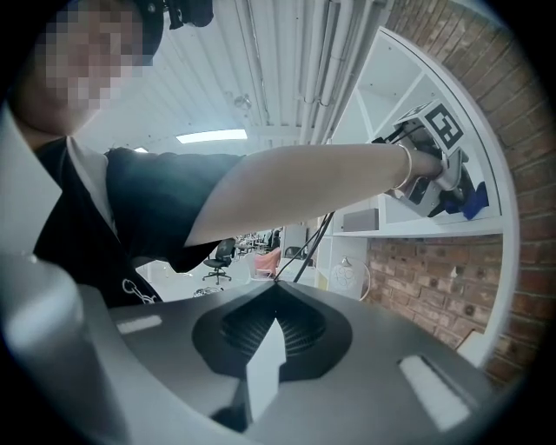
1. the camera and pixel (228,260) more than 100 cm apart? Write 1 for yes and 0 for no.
1
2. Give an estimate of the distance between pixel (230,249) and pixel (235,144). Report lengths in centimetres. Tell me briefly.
The vector from pixel (230,249) to pixel (235,144) has a length of 247.0 cm.
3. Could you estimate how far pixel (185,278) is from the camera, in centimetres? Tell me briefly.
From where the picture was taken, pixel (185,278) is about 262.3 cm away.
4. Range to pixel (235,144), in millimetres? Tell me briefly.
The z-distance from the camera to pixel (235,144) is 2554 mm.
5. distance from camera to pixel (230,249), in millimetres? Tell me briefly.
Looking through the camera, pixel (230,249) is about 3150 mm away.
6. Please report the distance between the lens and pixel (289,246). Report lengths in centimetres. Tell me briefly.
The distance between the lens and pixel (289,246) is 303.8 cm.
